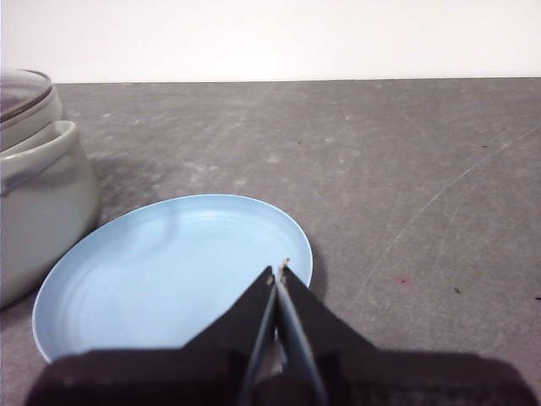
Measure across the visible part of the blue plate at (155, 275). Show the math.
Real span ≈ 19.9 cm
Opposite edges: (35, 337), (287, 215)
Span in the image = √((287 - 35)² + (337 - 215)²) = 280 px
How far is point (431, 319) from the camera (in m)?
0.259
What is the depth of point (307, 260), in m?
0.286
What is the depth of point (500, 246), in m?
0.310
